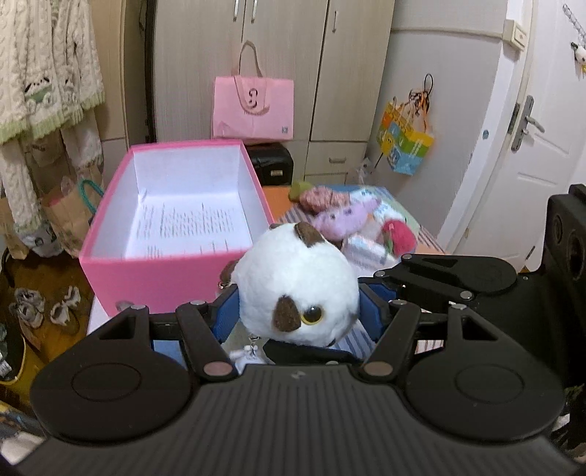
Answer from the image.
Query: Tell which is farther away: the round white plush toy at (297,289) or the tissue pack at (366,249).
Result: the tissue pack
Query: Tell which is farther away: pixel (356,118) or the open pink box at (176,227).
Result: pixel (356,118)
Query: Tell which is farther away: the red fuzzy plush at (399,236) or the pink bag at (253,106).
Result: the pink bag
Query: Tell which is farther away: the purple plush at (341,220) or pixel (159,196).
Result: pixel (159,196)
